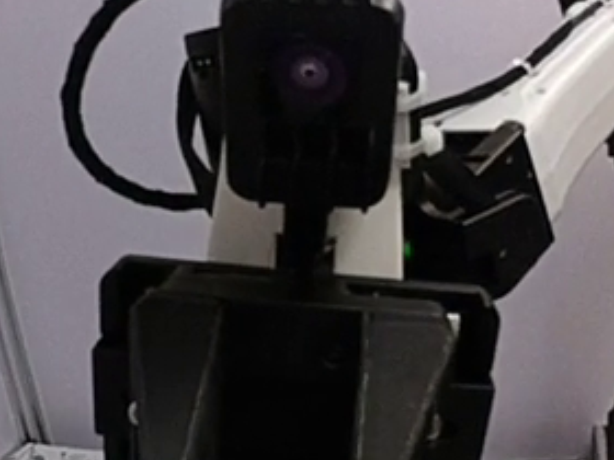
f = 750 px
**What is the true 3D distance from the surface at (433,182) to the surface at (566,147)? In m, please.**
about 0.093 metres

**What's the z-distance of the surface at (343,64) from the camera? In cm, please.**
about 15.1 centimetres

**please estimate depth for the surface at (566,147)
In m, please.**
about 0.339 metres

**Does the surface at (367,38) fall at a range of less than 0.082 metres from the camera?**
no

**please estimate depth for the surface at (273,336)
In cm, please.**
about 17.3 centimetres

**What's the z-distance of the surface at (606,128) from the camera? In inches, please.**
about 14.5 inches

